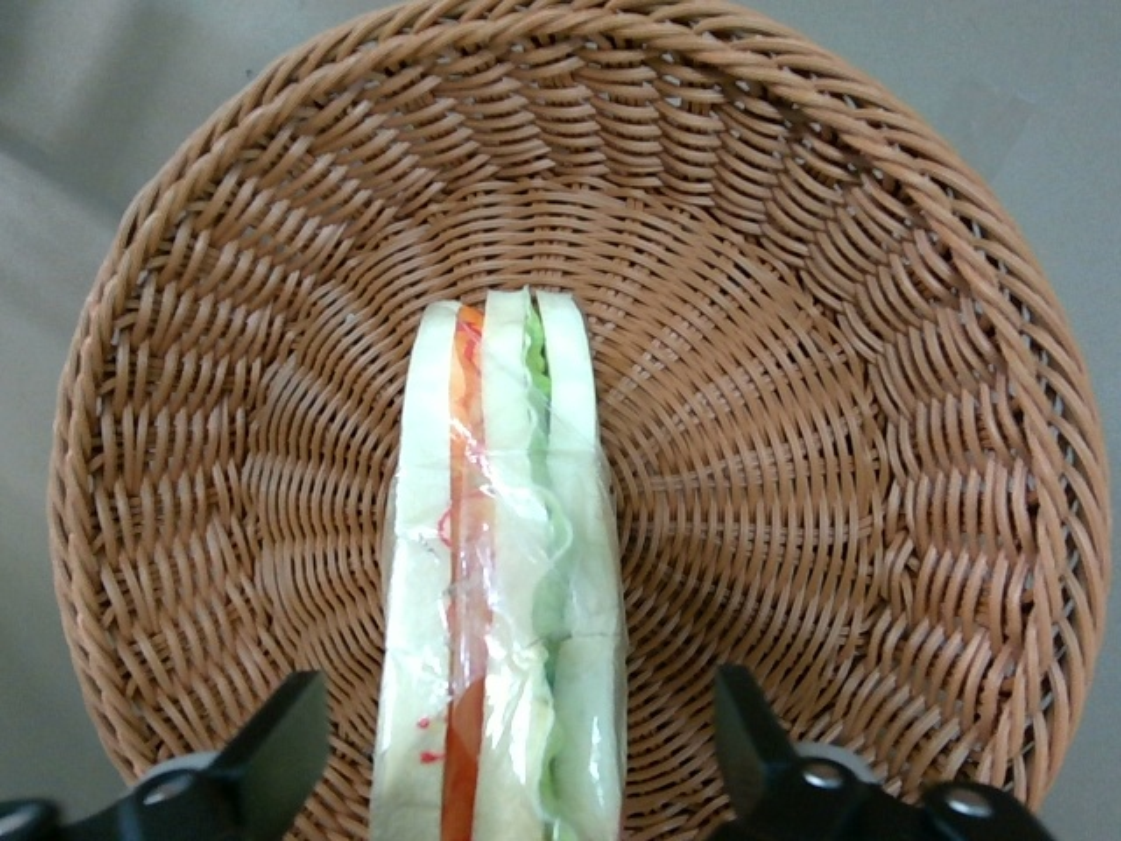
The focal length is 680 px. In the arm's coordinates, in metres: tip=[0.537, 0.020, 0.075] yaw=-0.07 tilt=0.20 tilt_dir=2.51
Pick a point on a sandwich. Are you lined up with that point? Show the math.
Sandwich: at (505, 579)
Going straight down, the gripper lands at: (515, 648)
Gap right in the image ≈ 0.003 m
Gap up in the image ≈ 0.021 m
Image right, in the arm's axes = (cos(yaw), sin(yaw)) = (cos(-0.07), sin(-0.07)) = (0.998, -0.070)
Image up, in the arm's axes = (-sin(yaw), cos(yaw)) = (0.070, 0.998)
Move = gap right · image right + gap up · image up = 0.003 · (0.998, -0.070) + 0.021 · (0.070, 0.998) = (0.004, 0.021) m
Target = tip + move = (0.537, 0.020) + (0.004, 0.021) = (0.541, 0.041) m
Length of the move = √(0.004² + 0.021²) = 0.021 m
Lined up (within 0.02 m)? 0.021 ≥ 0.02, so no
